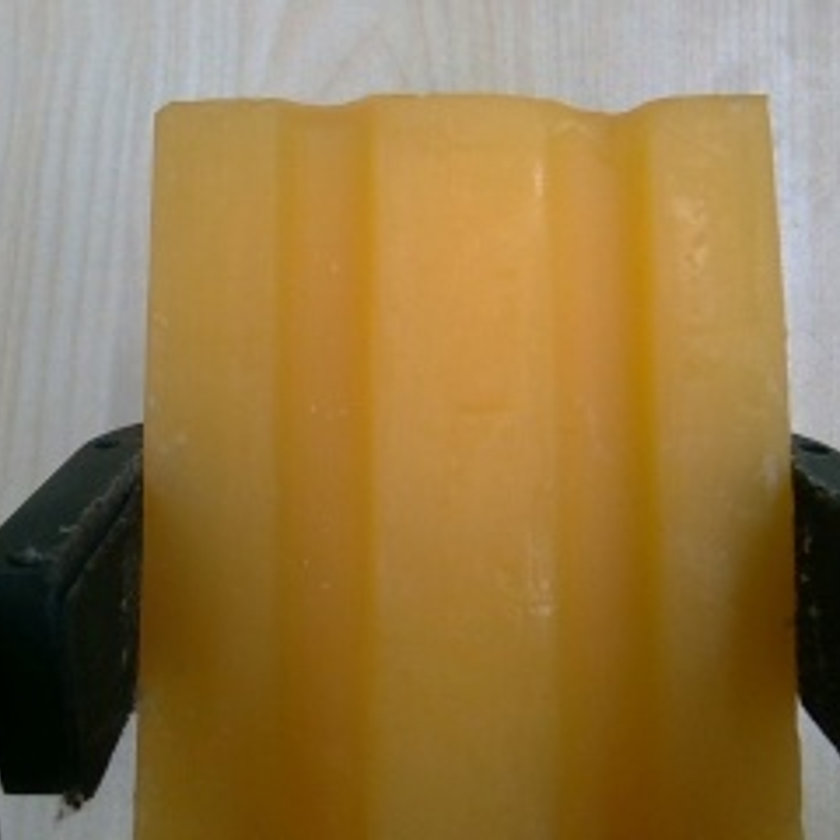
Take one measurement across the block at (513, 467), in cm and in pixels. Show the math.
True size ≈ 6.5 cm
Edges: (145, 467), (789, 467)
Size in the image = 789 − 145 = 644 px
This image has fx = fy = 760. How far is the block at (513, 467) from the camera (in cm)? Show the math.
Depth = focal length × true size ÷ size in the image = 760 × 6.5 ÷ 644 = 7.7 cm
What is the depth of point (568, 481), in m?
0.075
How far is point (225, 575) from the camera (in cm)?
7.6
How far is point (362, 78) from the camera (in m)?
0.178
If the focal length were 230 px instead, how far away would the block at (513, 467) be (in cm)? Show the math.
Depth = focal length × true size ÷ size in the image = 230 × 6.5 ÷ 644 = 2.3 cm
